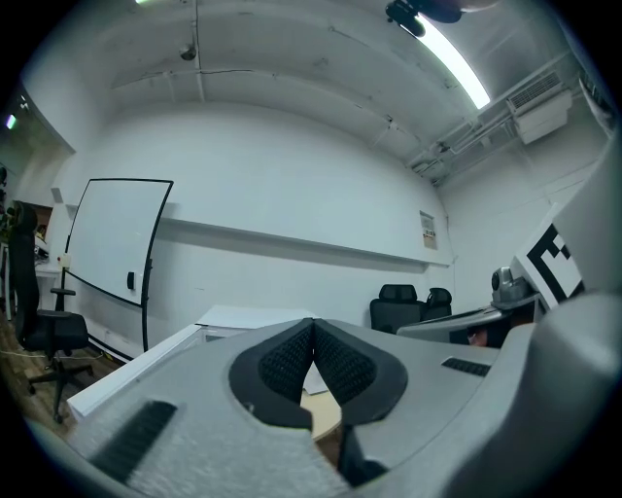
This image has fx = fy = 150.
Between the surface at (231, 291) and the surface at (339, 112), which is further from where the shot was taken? surface at (339, 112)
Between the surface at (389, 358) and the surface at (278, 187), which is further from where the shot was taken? surface at (278, 187)
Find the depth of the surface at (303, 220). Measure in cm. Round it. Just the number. 121
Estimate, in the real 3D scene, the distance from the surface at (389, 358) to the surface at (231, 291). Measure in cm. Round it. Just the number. 124
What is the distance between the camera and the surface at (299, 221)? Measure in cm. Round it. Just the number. 119
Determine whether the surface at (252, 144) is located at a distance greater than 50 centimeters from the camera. yep
